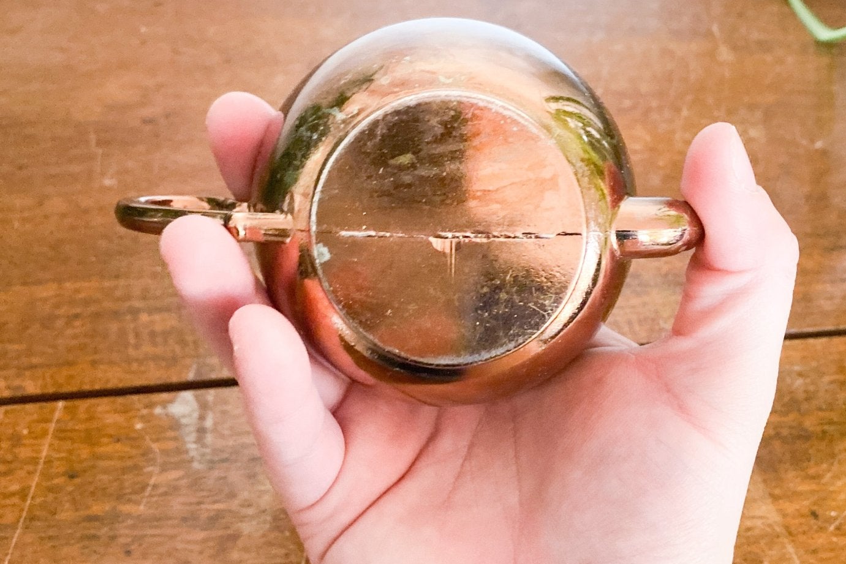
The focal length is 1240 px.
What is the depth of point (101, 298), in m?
0.325
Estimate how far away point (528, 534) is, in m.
0.279
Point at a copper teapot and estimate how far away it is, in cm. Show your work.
Location: (441, 210)
Edge pixels: (125, 199), (698, 225)
Apparent size = √((698 − 125)² + (225 − 199)²) = 574 px
True size ≈ 11.2 cm
Depth = focal length × true size / apparent size = 1240 × 11.2 / 574 = 24.2 cm
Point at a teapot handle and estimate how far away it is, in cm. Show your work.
Location: (203, 207)
Edge pixels: (114, 206), (293, 225)
Apparent size = √((293 − 114)² + (225 − 206)²) = 180 px
True size ≈ 3.5 cm
Depth = focal length × true size / apparent size = 1240 × 3.5 / 180 = 24.1 cm
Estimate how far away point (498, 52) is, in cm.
24.9
